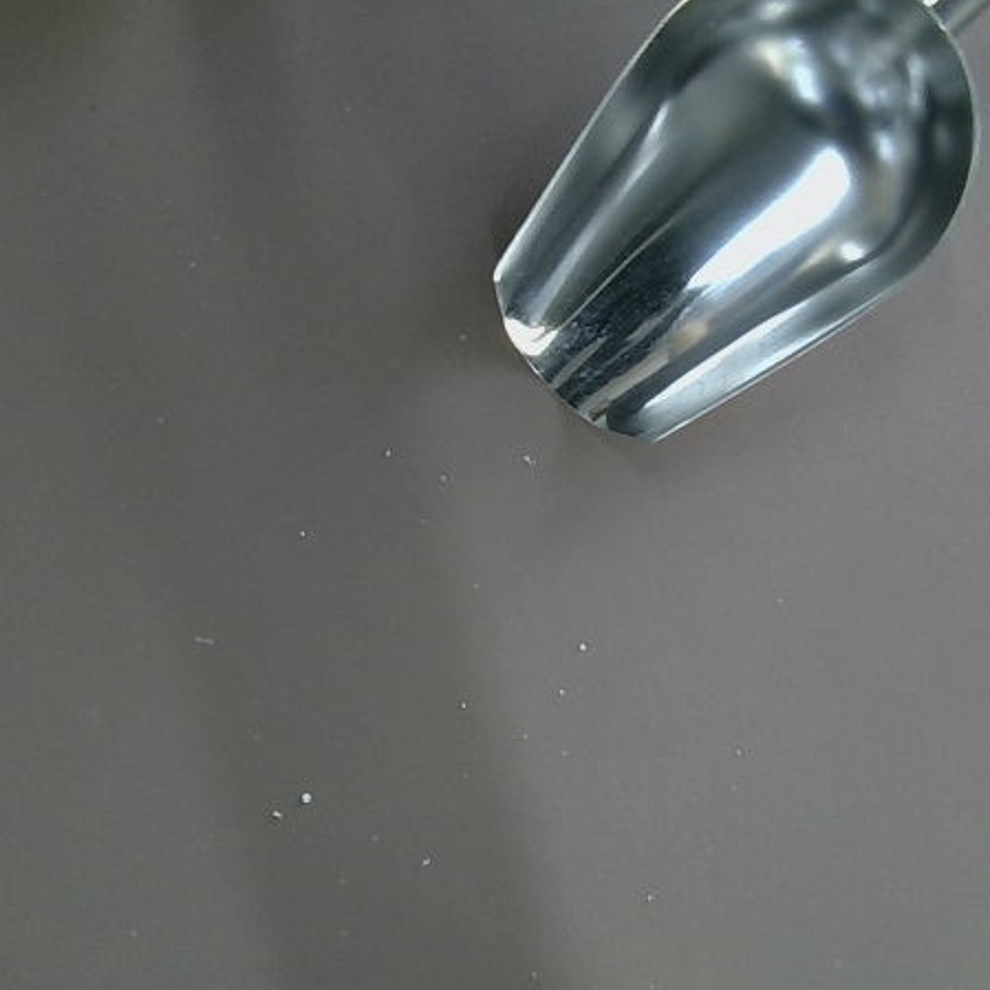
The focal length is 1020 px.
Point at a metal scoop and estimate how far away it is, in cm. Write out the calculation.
Pixel: (744, 184)
Edges: (640, 49), (930, 250)
Apparent span = sqrt((930 - 640)^2 + (250 - 49)^2) = 353 px
Real span: about 9.6 cm
Depth = focal length * real span / apparent span = 1020 * 9.6 / 353 = 27.7 cm
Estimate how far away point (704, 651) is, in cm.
32.5
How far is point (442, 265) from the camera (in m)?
0.315
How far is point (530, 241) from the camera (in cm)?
29.5
